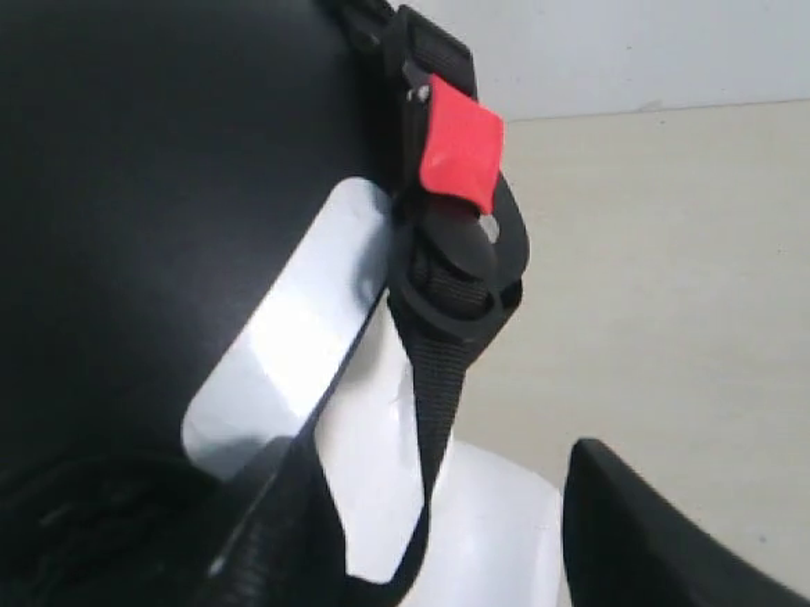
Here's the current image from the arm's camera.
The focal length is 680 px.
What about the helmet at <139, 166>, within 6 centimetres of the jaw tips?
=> Nope
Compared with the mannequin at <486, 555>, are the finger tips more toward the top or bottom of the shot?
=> Top
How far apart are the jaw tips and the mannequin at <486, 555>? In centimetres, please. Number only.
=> 27.4
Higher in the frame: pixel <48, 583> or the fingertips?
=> The fingertips
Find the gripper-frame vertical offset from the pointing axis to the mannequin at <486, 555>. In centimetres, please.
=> down: 18.6
